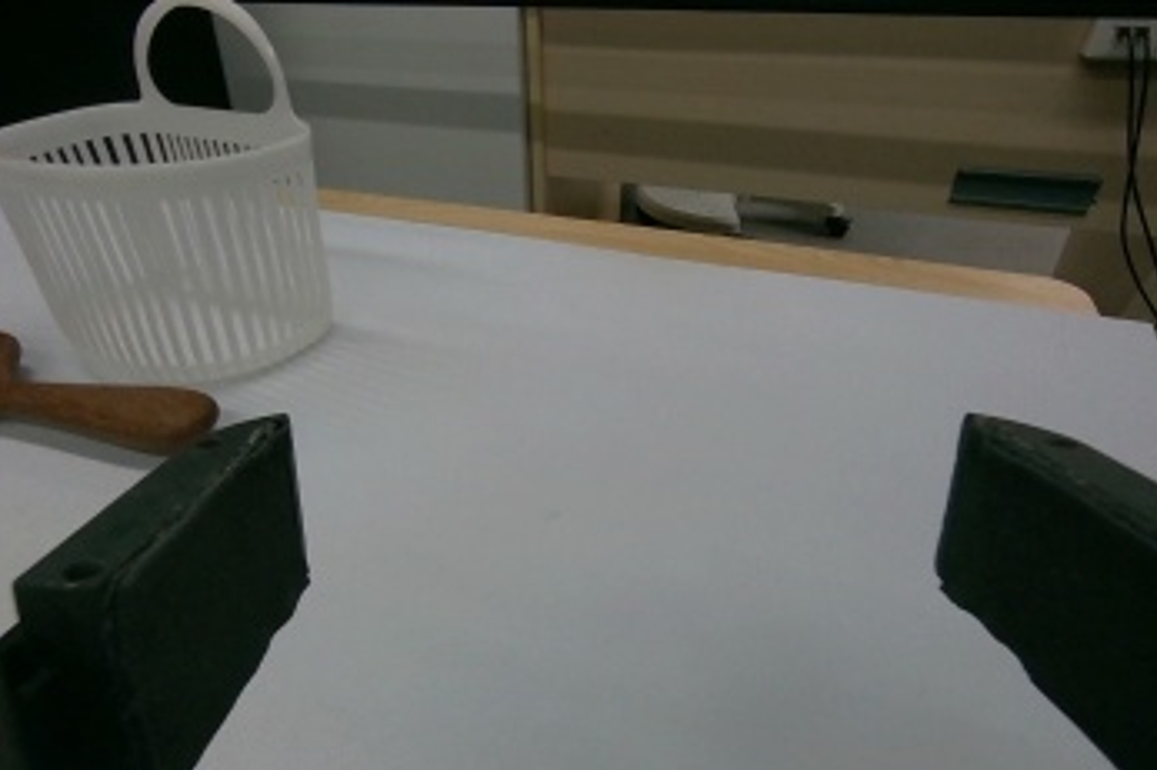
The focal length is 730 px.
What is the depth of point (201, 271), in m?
0.28
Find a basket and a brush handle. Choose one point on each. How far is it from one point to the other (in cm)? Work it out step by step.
Basket: pixel (161, 251), depth ≈ 27.3 cm
Brush handle: pixel (101, 408), depth ≈ 26.6 cm
Gap across the image ≈ 6.2 cm
Depth gap = 27.3 - 26.6 = 0.7 cm
Straight-line distance = √(gap across the image² + depth gap²) = √(6.2² + 0.7²) = 6.2 cm
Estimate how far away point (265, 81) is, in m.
1.59
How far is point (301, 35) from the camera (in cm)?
153.3
